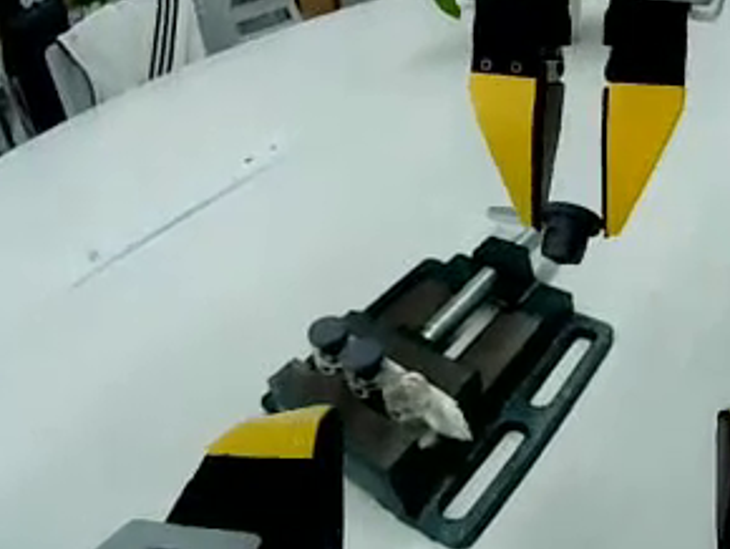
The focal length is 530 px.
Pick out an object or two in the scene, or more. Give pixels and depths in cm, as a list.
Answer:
- small dark rubber stopper (565,230): 14.0 cm
- vise (446,361): 23.2 cm

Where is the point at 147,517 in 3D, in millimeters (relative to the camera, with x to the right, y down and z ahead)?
(-122, 128, 243)

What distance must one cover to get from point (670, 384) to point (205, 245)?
362mm

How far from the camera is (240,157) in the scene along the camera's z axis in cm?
57.3

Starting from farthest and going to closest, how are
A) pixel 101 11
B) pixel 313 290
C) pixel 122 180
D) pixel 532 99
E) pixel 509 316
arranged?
1. pixel 101 11
2. pixel 122 180
3. pixel 313 290
4. pixel 509 316
5. pixel 532 99

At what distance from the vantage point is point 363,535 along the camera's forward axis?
219 mm

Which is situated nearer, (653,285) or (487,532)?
(487,532)

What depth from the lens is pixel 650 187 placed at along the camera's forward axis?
0.376 metres

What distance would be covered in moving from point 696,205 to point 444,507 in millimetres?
295

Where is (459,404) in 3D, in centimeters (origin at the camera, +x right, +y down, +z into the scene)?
(3.7, 5.5, 21.8)

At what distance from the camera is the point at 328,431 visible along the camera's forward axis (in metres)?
0.108

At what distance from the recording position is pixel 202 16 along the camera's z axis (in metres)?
1.072

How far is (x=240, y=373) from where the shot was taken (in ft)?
1.033

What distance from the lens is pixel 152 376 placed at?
12.85 inches

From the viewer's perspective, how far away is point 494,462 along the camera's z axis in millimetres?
232

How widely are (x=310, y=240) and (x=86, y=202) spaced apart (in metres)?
0.331

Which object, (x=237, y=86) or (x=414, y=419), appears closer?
(x=414, y=419)

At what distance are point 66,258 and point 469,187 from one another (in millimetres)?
398
